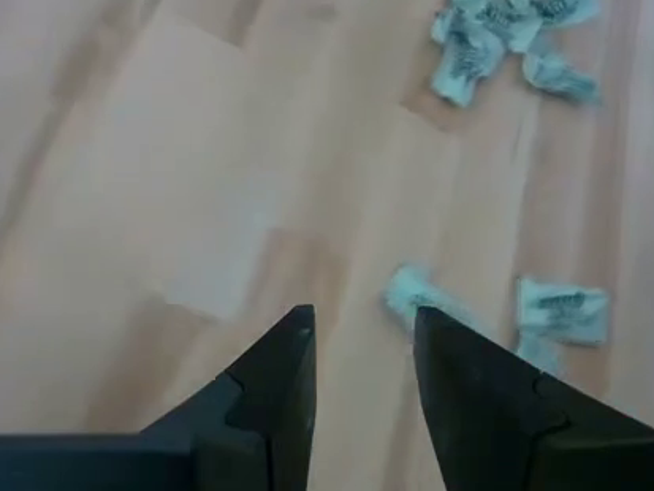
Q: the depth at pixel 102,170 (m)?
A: roughly 0.215 m
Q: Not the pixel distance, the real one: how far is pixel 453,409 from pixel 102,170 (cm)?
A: roughly 18.5 cm
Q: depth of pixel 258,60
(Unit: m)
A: roughly 0.252 m
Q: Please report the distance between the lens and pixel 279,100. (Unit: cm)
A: roughly 25.2 cm
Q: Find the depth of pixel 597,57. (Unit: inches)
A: roughly 13.5 in
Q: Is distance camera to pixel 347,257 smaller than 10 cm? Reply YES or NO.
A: NO
